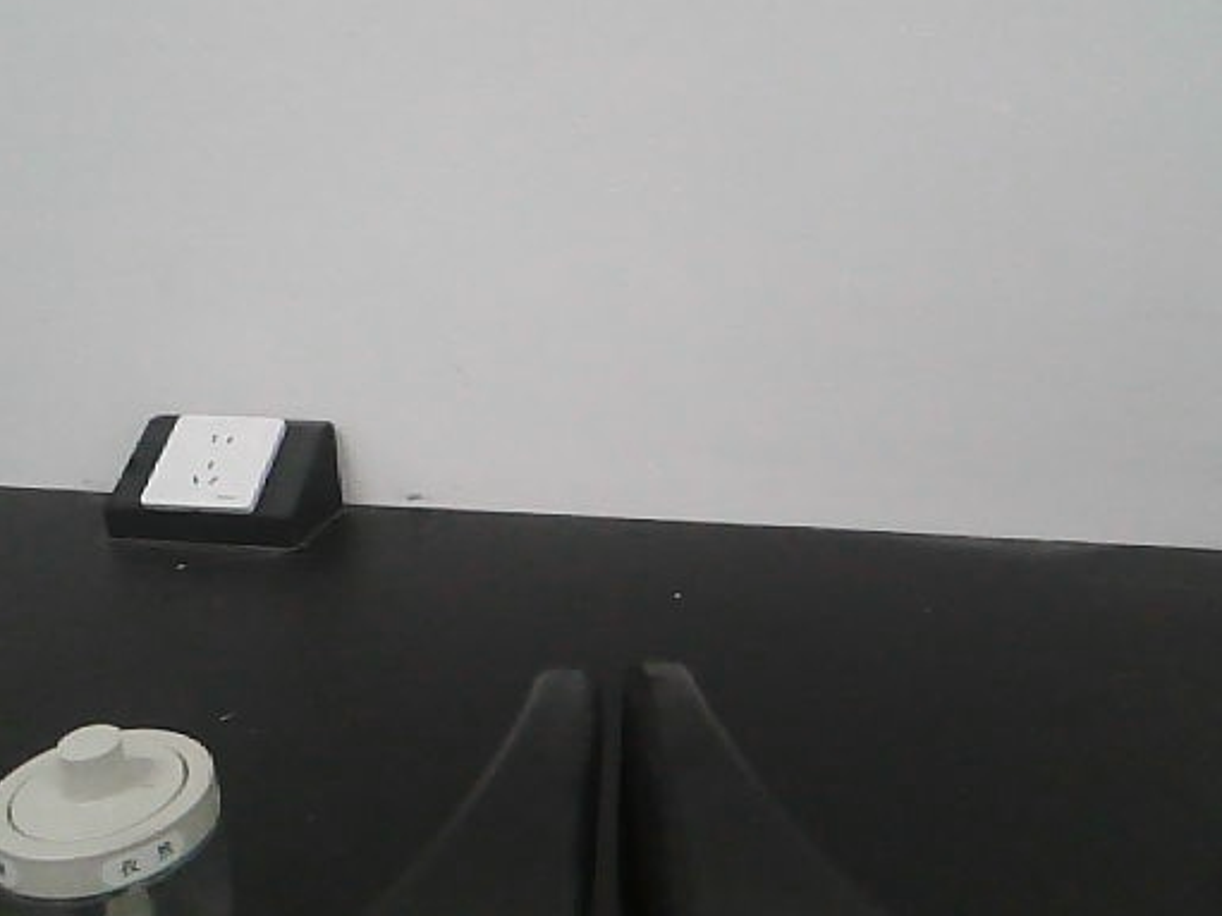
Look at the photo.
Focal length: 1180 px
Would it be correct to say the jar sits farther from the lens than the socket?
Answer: no
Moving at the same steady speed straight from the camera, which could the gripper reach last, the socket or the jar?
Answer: the socket
